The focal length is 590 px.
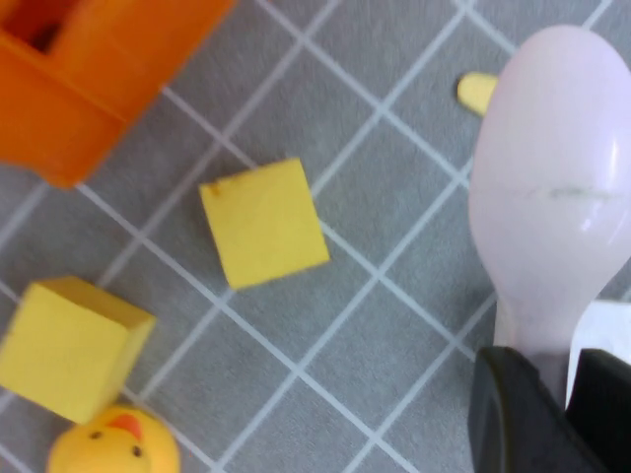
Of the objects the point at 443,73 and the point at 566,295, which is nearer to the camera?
the point at 566,295

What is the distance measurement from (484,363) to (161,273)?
0.578ft

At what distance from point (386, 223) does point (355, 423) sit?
8.5 centimetres

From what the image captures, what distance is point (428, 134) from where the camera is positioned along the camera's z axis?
25.3cm

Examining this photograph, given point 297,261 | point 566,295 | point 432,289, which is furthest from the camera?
point 432,289

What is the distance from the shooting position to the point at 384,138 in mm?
253

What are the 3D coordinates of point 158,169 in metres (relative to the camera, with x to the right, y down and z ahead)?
(-0.065, -0.032, 0.254)

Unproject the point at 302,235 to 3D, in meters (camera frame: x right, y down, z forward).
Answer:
(-0.004, -0.004, 0.221)

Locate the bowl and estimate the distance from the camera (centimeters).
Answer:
[557, 188], 12.1 centimeters

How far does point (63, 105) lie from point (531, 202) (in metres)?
0.157

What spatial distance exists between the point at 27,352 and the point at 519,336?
16.8 cm

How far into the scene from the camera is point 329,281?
25.1 centimetres

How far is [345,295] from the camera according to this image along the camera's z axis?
25.1cm

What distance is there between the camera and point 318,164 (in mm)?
253

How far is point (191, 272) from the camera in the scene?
0.832ft

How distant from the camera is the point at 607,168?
0.119 meters

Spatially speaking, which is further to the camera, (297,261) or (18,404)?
(18,404)

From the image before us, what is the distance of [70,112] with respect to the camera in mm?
210
